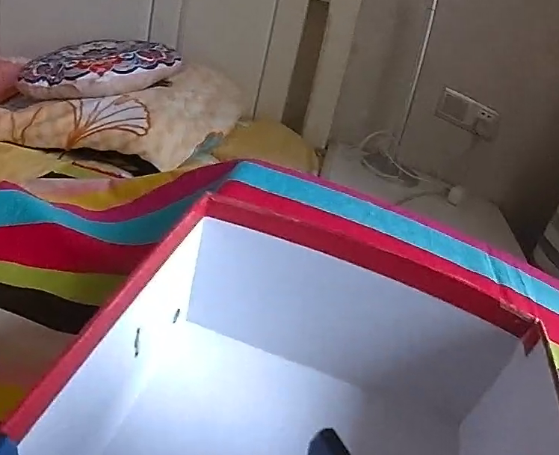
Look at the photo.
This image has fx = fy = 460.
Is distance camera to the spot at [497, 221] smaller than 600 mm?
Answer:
nope
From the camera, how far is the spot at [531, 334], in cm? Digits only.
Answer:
24.0
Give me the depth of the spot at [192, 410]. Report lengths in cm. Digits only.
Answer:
24.2
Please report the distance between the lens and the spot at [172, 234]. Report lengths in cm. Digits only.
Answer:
22.1
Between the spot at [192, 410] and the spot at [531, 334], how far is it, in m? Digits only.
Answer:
0.207
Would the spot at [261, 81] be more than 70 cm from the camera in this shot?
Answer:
yep
